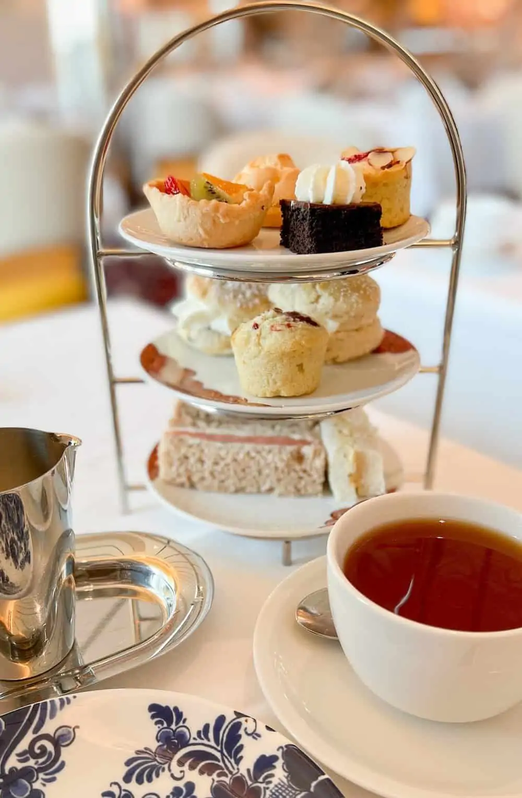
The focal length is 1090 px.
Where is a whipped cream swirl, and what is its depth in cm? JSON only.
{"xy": [331, 183], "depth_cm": 61.1}
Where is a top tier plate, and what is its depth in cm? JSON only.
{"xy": [267, 254], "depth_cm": 60.3}
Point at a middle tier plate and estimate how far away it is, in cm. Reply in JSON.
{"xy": [230, 397], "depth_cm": 65.3}
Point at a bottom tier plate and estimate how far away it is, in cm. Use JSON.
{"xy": [262, 506], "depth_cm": 68.3}
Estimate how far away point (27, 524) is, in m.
0.553
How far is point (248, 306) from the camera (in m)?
0.690
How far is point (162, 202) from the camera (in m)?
0.627
